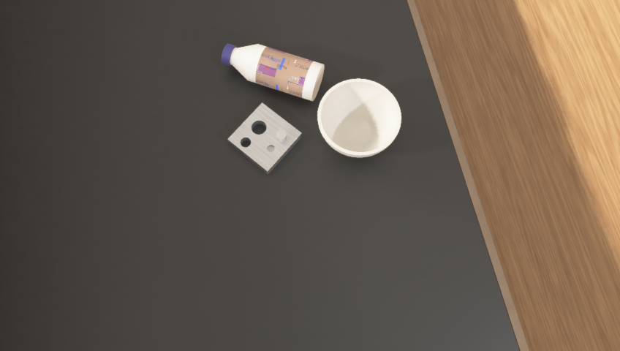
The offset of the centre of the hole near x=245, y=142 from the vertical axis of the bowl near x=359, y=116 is 16 cm.
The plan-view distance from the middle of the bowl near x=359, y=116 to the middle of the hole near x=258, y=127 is 14 cm.
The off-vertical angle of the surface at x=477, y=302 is 90 degrees.
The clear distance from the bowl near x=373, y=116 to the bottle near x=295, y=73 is 2 cm.
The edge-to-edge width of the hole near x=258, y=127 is 2 cm.
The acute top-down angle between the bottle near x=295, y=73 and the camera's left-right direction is 19 degrees.
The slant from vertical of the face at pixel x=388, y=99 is 14 degrees.
